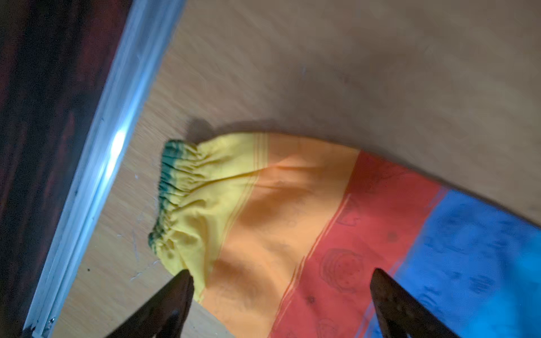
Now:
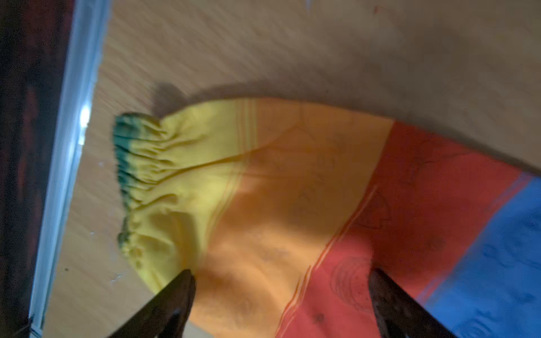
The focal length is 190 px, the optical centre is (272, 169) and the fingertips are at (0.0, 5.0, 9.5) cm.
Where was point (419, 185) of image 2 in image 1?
[378, 194]
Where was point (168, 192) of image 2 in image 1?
[198, 198]
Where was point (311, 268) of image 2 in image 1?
[305, 258]
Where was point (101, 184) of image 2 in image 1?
[134, 193]
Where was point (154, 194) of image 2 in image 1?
[188, 199]
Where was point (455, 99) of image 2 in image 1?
[399, 137]
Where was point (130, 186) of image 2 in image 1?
[169, 193]
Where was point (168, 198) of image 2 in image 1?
[199, 203]
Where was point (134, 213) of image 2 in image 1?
[171, 214]
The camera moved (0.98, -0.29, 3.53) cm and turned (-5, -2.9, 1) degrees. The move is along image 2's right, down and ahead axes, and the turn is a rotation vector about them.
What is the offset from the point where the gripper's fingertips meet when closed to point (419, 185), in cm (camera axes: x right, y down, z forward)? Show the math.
In image 1: (378, 194)
Lens distortion: small
Without the rotation = (378, 194) rotated by (5, 2.9, -1) degrees = (390, 176)
Parallax in x = 390 - 419 = -29 px
Pixels from centre = 390 - 272 = 118 px
Depth = (focal length * move right - pixels from centre * move ahead) / parallax = (190 * 0.98 - 118 * 3.53) / (-29) = (186.2 - 416.54) / (-29) = -230.34 / (-29) = 7.9 cm
Right of the camera = (x - centre x) * depth / focal length = (419 - 272) * 7.9 / 190 = 6.1 cm
Down from the camera = (y - centre y) * depth / focal length = (185 - 169) * 7.9 / 190 = 0.7 cm
From the fingertips = (right, down, depth) - fingertips = (6.1, 0.7, 7.9) - (0.0, 5.0, 9.5) = (6.1, -4.3, -1.6) cm
Between the fingers? no
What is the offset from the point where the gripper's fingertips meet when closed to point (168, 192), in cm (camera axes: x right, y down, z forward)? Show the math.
In image 1: (198, 198)
Lens distortion: small
Without the rotation = (198, 198) rotated by (5, 2.9, -1) degrees = (210, 182)
Parallax in x = 210 - 168 = 42 px
Pixels from centre = 210 - 272 = -62 px
Depth = (focal length * move right - pixels from centre * move ahead) / parallax = (190 * 0.98 - (-62) * 3.53) / 42 = (186.2 - (-218.86)) / 42 = 405.06 / 42 = 9.6 cm
Right of the camera = (x - centre x) * depth / focal length = (168 - 272) * 9.6 / 190 = -5.3 cm
Down from the camera = (y - centre y) * depth / focal length = (192 - 169) * 9.6 / 190 = 1.2 cm
From the fingertips = (right, down, depth) - fingertips = (-5.3, 1.2, 9.6) - (0.0, 5.0, 9.5) = (-5.3, -3.8, 0.1) cm
Between the fingers? no
